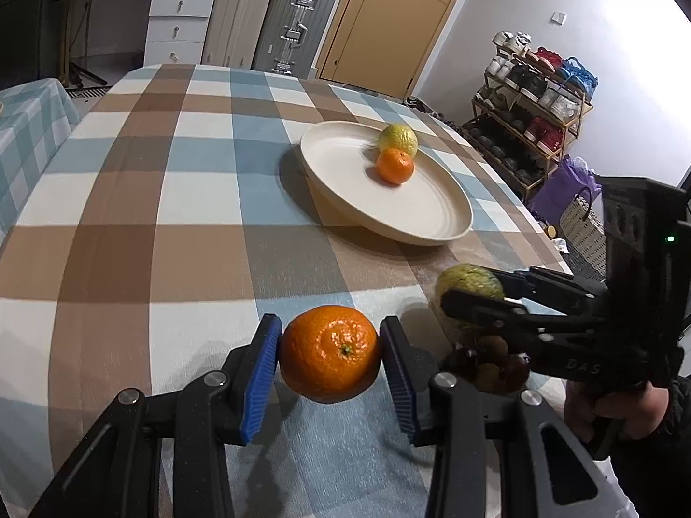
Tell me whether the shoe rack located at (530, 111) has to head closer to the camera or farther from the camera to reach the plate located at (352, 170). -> closer
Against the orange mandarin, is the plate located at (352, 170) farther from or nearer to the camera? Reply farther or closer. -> farther
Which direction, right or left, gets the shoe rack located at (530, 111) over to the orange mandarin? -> left
